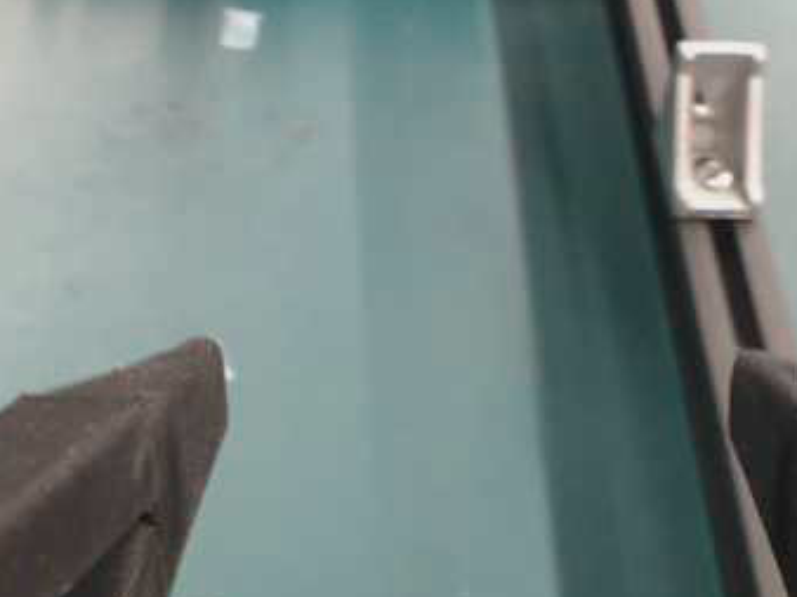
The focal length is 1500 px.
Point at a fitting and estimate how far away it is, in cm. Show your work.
Position in the image: (718, 128)
Opposite edges: (713, 220), (719, 41)
Apparent size = sqrt((719 - 713)^2 + (220 - 41)^2) = 179 px
Actual size: about 3.9 cm
Depth = focal length * actual size / apparent size = 1500 * 3.9 / 179 = 32.7 cm
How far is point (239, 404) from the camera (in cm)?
32.5
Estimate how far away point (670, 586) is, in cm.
30.3
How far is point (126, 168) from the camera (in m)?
0.372
